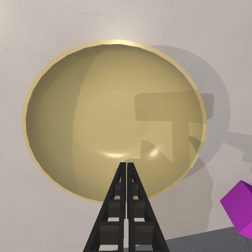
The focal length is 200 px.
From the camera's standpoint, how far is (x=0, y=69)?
19.3 centimetres

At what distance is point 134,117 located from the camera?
0.693ft

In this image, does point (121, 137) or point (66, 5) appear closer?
point (66, 5)

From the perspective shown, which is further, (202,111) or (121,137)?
(121,137)

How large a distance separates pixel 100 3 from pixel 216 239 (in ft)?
6.513

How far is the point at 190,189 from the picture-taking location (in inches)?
10.19

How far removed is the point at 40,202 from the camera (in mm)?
264

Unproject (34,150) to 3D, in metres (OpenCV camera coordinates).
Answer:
(-0.082, 0.022, 0.184)

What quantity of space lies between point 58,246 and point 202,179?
23.1 cm

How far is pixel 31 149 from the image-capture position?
0.181 metres

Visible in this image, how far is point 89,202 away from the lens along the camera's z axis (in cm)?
26.5

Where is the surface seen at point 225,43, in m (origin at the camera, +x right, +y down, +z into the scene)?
(0.092, -0.076, 0.185)

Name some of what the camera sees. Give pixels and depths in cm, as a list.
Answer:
- bowl (113, 119): 21.2 cm

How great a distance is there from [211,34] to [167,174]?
0.140 metres

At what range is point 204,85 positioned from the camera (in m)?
0.202

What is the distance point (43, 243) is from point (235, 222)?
0.857 feet

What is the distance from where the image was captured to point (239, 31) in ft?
0.594
